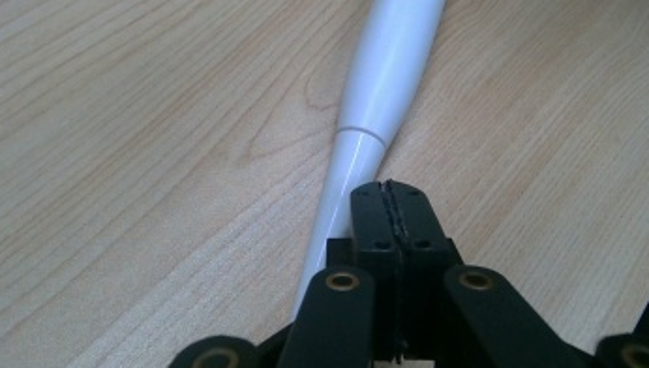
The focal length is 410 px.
Q: Depth of the spot at [314, 308] from the viewer?
A: ~0.065 metres
Q: Let me know the depth of the spot at [70, 258].
A: ~0.114 metres
Q: How far is the rod at [385, 89] from where the picture was taken?
A: ~0.122 metres
Q: i need the depth for the spot at [87, 359]
A: ~0.106 metres
Q: What's the distance from my viewpoint to the spot at [231, 14]?
A: ~0.150 metres
